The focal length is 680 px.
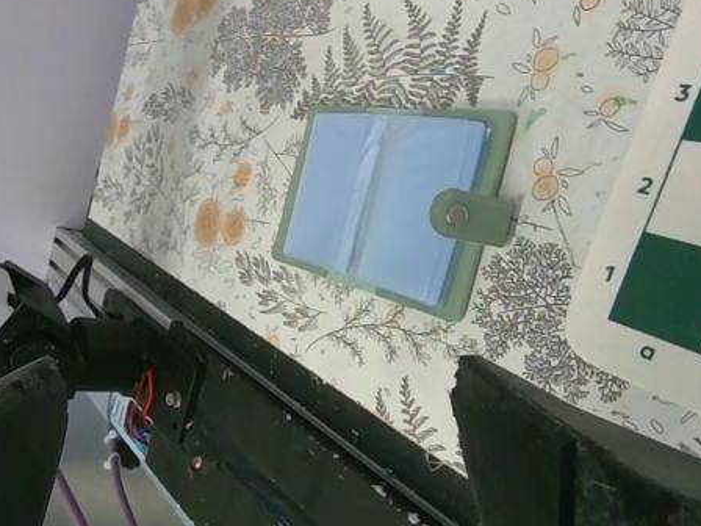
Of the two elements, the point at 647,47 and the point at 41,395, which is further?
the point at 647,47

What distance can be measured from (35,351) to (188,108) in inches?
9.61

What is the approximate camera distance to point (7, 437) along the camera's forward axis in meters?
0.106

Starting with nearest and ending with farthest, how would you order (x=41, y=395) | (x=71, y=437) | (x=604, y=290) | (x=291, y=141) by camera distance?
(x=41, y=395) < (x=604, y=290) < (x=291, y=141) < (x=71, y=437)

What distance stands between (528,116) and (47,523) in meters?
0.664

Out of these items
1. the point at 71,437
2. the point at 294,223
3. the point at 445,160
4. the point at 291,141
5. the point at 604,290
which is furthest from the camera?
the point at 71,437

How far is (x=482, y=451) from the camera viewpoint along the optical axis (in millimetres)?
133

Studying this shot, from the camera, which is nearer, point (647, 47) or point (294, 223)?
point (647, 47)

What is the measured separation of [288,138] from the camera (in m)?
0.469

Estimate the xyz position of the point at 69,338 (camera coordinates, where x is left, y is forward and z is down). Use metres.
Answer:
(0.216, 0.497, 0.058)

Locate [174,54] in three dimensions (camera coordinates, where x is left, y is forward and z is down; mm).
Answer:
(164, 618, -194)

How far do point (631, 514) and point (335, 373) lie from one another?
1.073ft

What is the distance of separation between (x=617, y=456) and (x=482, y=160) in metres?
0.259

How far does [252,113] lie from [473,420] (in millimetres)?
407

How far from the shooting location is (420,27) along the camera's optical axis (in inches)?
15.35

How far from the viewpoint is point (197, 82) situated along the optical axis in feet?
1.899

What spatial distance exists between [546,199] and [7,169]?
0.654 meters

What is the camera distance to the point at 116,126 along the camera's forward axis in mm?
701

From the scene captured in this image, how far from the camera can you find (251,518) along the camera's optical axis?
0.435 metres

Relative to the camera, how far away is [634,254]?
285mm

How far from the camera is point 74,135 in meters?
0.786

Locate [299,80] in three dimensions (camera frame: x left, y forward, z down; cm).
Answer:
(3.6, 46.7, -12.5)

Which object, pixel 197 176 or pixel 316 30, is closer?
pixel 316 30
